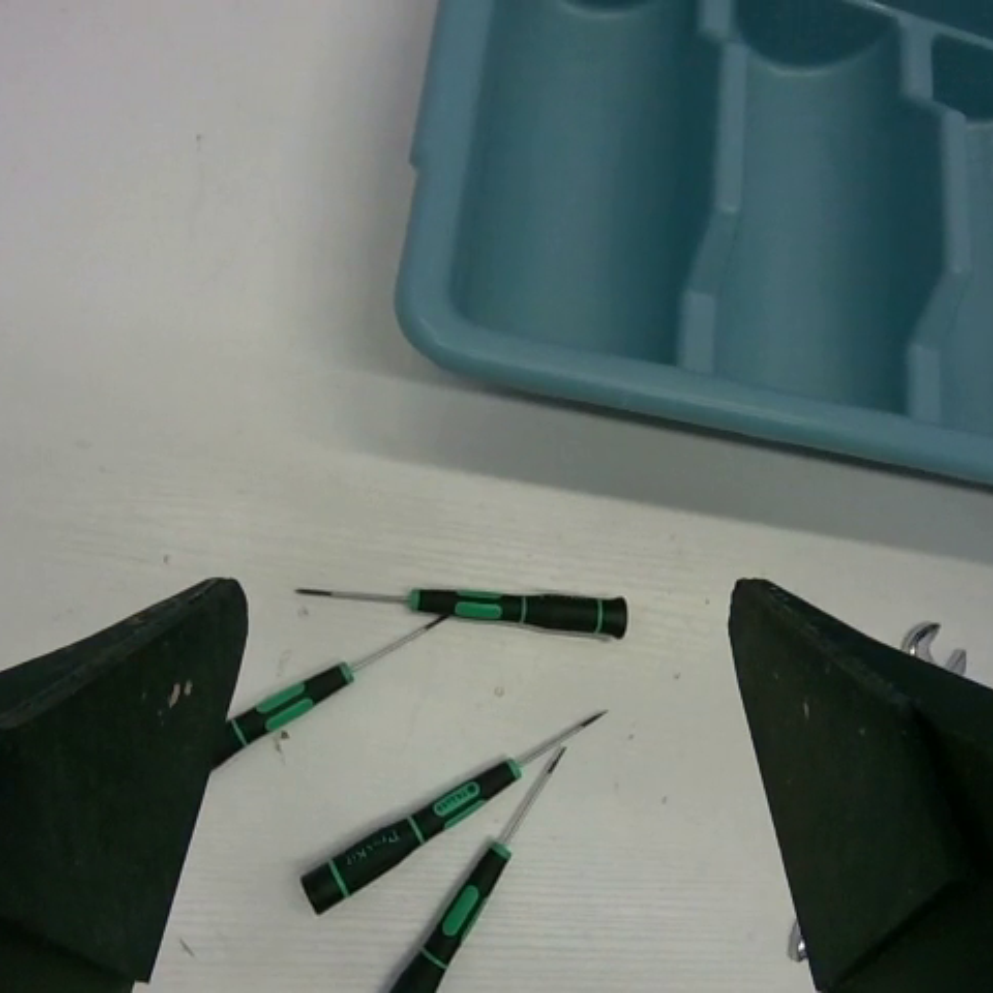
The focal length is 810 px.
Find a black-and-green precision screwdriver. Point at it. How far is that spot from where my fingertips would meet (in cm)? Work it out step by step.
Where the fingertips would meet: pixel (484, 596), depth ≈ 14.9 cm
Black-and-green precision screwdriver: pixel (367, 859), depth ≈ 31.9 cm
Forward = object depth − fingertip depth = 31.9 − 14.9 = 17.0 cm
Right of the fingertips ≈ -5.3 cm
Down from the fingertips ≈ 12.3 cm
Distance = √(forward² + right² + down²) = √(17.0² + (-5.3)² + 12.3²) = 21.6 cm
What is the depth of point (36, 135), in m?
0.37
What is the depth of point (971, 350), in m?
0.45
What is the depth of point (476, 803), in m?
0.34
